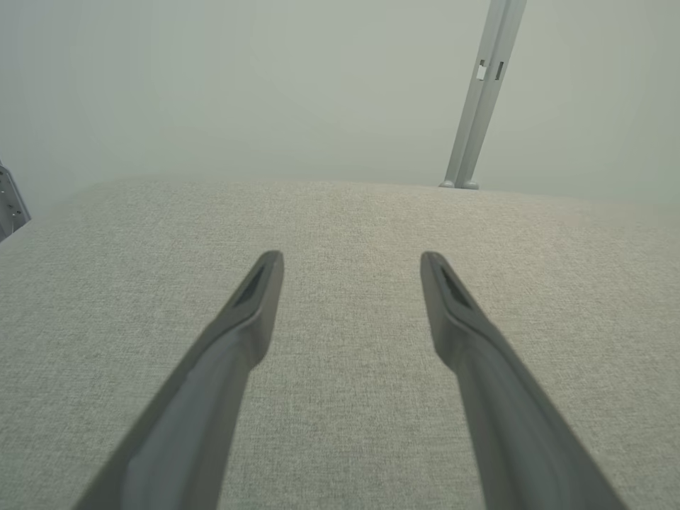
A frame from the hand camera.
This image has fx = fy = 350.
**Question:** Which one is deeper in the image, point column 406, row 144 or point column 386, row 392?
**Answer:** Point column 406, row 144

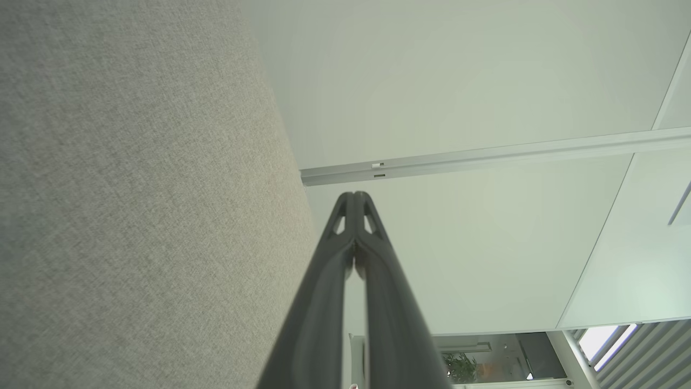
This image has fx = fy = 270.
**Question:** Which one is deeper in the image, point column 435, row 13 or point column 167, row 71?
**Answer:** Point column 435, row 13

